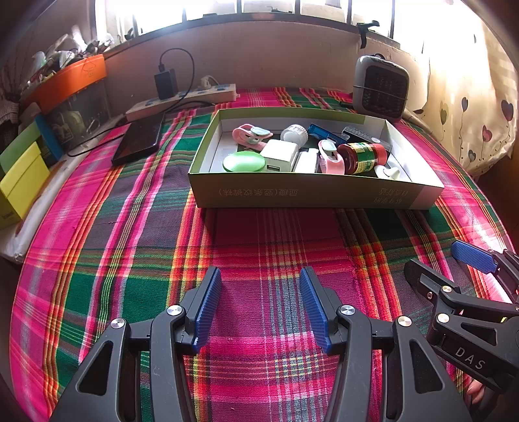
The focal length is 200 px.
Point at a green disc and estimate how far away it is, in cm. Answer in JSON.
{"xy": [244, 162], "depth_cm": 14.6}
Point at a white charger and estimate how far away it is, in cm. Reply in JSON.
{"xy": [279, 155], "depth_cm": 17.2}
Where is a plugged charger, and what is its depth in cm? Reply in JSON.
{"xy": [166, 84], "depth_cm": 32.0}
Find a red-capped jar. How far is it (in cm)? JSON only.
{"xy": [362, 158], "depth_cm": 16.7}
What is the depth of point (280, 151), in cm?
17.7
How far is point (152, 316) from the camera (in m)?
0.107
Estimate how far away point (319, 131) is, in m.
0.212
